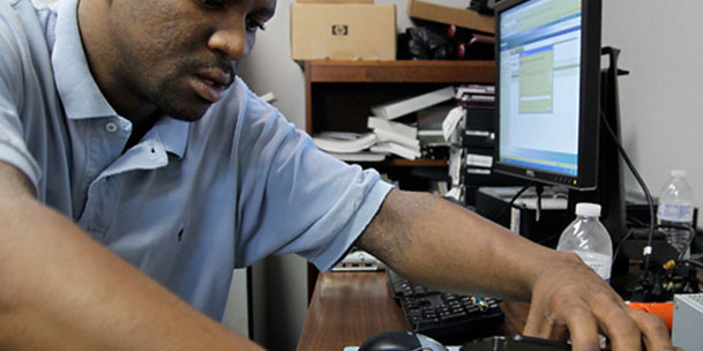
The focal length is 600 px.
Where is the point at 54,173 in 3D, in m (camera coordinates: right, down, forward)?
(-0.40, 0.00, 0.84)

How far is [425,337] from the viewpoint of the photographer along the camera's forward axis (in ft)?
2.92

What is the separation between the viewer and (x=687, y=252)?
1183 mm

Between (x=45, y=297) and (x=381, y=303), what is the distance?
80 centimetres

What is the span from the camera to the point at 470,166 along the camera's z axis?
1722 millimetres

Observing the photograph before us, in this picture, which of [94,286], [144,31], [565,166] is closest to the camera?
[94,286]

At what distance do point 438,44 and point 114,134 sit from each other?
1341 millimetres

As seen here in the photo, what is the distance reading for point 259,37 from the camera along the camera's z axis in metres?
2.34

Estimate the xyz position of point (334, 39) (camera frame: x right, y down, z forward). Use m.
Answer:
(-0.05, -0.44, 1.96)

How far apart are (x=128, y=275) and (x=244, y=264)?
632mm

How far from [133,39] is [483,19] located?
1.53 meters

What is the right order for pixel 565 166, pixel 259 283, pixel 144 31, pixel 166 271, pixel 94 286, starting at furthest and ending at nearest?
1. pixel 259 283
2. pixel 565 166
3. pixel 166 271
4. pixel 144 31
5. pixel 94 286

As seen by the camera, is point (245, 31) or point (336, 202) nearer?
point (245, 31)

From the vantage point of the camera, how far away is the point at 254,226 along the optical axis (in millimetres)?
1044

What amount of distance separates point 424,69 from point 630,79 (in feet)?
2.02

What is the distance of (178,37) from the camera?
0.77 meters

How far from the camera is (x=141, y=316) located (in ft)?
1.43

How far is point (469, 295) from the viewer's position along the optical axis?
3.19 feet

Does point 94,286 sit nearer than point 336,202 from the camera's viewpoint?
Yes

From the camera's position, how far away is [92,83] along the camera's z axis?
838mm

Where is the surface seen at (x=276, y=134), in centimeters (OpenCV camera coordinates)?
(-13, -7, 104)

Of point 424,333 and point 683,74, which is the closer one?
point 424,333

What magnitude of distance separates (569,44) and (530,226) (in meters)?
0.41
